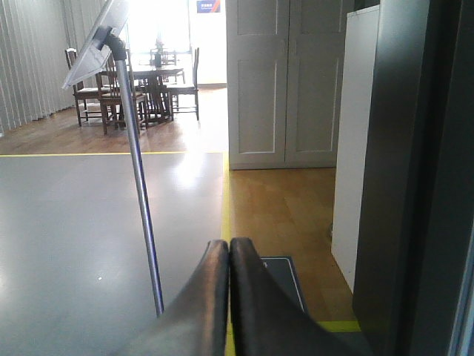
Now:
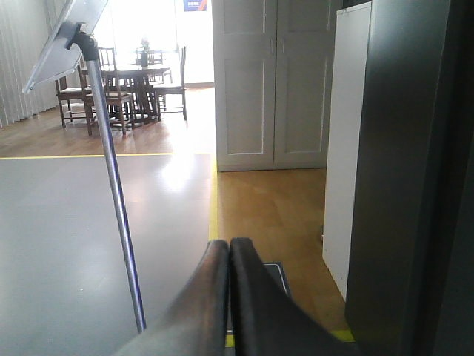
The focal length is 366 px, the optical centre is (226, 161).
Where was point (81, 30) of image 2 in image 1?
[112, 32]
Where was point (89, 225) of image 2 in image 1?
[106, 219]
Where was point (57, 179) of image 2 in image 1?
[74, 175]
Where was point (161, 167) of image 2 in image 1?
[174, 166]
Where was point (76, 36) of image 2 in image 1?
[107, 38]
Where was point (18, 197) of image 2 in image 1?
[38, 192]
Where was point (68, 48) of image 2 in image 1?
[100, 49]
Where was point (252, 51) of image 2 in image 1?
[265, 52]
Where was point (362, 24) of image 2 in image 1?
[371, 27]
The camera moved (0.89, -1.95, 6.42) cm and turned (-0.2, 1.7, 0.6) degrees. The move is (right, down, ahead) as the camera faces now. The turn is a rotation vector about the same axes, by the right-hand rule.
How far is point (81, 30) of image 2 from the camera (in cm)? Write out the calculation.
Same point in image 1: (112, 32)
Lens distortion: small
Without the rotation = (112, 32) rotated by (0.2, -1.7, -0.6) degrees = (98, 31)
Parallax in x = 98 - 81 = 17 px
Pixels from centre = 98 - 226 = -128 px
Depth = (focal length * move right - pixels from centre * move ahead) / parallax = (366 * 0.89 - (-128) * 6.42) / 17 = (325.74 - (-821.76)) / 17 = 1147.5 / 17 = 67.5 cm
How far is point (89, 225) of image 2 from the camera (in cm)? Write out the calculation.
Same point in image 1: (106, 219)
Lens distortion: small
Without the rotation = (106, 219) rotated by (0.2, -1.7, -0.6) degrees = (95, 220)
Parallax in x = 95 - 89 = 6 px, too small to triangulate
Depth by eye ~ 209.8 cm
